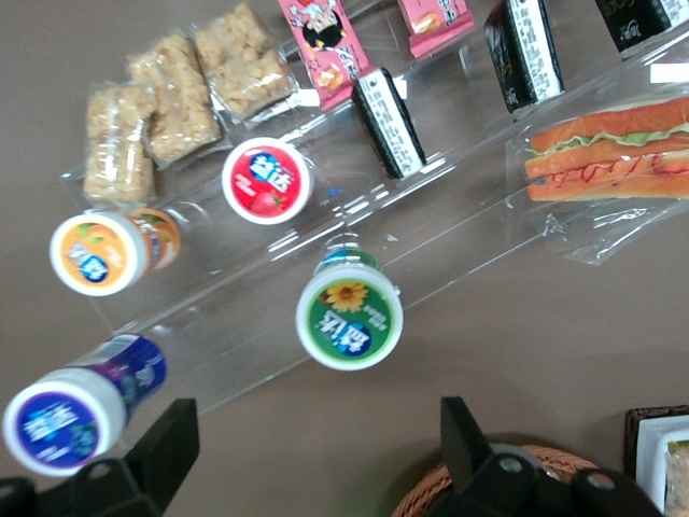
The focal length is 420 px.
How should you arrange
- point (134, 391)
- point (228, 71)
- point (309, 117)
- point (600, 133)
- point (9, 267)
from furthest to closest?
1. point (9, 267)
2. point (309, 117)
3. point (228, 71)
4. point (134, 391)
5. point (600, 133)

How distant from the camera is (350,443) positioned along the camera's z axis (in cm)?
47.6

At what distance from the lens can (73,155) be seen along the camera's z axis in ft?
1.385

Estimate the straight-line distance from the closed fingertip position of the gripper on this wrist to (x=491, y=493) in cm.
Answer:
8.0

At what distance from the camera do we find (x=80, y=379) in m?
0.224

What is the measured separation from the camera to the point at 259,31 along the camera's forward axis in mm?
375

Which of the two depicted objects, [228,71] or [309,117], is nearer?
[228,71]

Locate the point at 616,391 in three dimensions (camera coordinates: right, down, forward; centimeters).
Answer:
(30.5, 15.1, 47.0)

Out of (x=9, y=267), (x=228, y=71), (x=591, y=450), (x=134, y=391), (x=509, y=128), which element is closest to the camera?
(x=134, y=391)

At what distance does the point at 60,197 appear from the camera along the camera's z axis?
0.429m

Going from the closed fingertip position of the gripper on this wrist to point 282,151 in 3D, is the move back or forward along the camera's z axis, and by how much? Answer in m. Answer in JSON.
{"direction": "forward", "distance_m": 0.105}

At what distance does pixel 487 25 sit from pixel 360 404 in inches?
15.25

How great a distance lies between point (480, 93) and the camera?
416mm

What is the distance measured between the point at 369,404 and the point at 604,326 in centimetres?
27.6

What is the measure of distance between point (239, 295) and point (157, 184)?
0.462 ft

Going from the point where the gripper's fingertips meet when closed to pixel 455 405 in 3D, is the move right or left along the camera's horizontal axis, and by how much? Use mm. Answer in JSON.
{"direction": "right", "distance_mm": 43}

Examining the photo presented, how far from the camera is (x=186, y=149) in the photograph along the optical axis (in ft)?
1.229

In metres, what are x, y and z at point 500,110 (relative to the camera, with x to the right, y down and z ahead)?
(0.153, -0.151, 0.418)

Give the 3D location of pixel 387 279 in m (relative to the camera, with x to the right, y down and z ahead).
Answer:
(0.019, 0.011, 0.215)

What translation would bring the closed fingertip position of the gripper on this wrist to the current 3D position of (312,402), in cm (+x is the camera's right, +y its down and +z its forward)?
(-3.2, 10.8, 31.3)

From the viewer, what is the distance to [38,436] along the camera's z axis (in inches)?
8.63

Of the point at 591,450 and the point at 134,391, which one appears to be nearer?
the point at 134,391

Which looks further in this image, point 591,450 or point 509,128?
point 591,450

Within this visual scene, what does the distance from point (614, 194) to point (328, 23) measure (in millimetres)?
257

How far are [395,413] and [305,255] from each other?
0.679 ft

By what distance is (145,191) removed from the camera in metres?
0.374

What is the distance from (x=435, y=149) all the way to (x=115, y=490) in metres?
0.398
